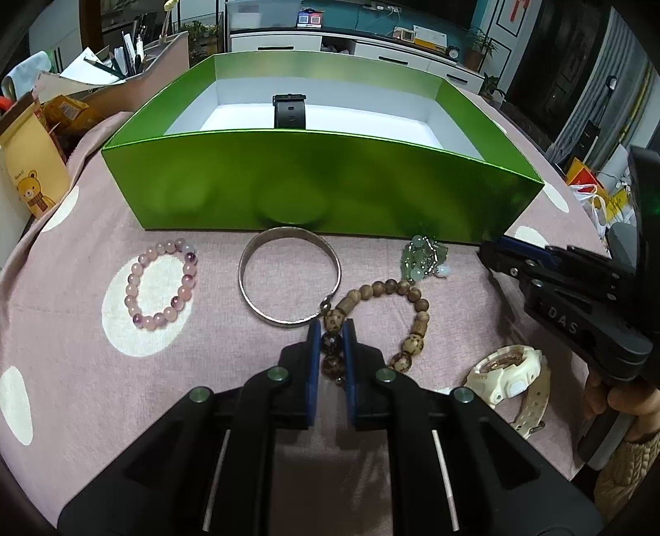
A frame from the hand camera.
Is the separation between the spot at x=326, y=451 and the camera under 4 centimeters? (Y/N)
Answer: N
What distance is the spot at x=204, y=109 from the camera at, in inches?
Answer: 8.4 inches
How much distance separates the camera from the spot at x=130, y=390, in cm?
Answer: 9.2 centimeters
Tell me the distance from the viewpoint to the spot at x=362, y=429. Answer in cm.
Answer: 6.2 centimeters
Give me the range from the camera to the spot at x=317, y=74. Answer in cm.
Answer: 22.8 centimeters
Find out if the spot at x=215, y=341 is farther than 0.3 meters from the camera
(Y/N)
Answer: N
